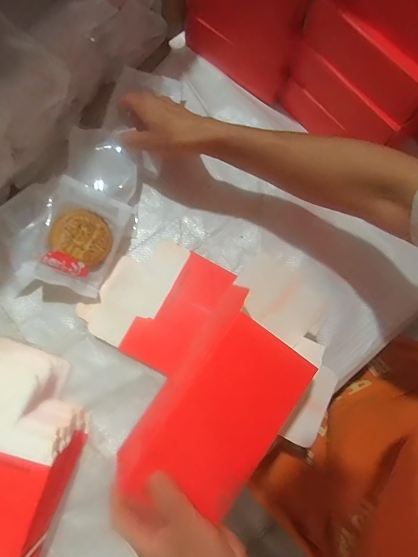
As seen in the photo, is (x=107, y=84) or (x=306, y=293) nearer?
(x=306, y=293)

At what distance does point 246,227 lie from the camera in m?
0.42

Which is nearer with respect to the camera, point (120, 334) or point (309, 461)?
point (120, 334)

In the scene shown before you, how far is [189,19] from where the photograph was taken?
45.4cm

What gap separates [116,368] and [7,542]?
0.17m

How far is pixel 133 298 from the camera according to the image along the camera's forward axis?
0.39 m

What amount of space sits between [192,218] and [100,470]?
0.32 metres

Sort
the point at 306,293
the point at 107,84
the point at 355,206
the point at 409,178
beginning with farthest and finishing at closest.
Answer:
1. the point at 107,84
2. the point at 306,293
3. the point at 355,206
4. the point at 409,178

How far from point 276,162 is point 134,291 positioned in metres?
0.22

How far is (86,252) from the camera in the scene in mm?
373

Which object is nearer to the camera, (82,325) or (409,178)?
(409,178)

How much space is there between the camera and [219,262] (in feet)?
1.36

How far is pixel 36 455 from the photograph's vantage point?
29.9 centimetres

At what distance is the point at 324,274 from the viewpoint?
415mm

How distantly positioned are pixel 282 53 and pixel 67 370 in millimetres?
483

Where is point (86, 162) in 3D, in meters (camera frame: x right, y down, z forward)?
(-0.155, -0.147, 0.399)

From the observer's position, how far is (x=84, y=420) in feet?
1.18

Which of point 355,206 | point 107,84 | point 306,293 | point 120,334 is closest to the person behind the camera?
point 355,206

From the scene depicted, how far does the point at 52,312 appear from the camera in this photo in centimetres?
39.0

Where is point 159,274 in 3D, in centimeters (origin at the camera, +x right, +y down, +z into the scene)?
(-6.4, -0.5, 40.1)

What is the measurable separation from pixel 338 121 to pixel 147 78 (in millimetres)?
272

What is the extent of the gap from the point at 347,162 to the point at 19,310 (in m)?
0.40

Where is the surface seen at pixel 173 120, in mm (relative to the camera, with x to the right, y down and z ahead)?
(-38, -169, 338)
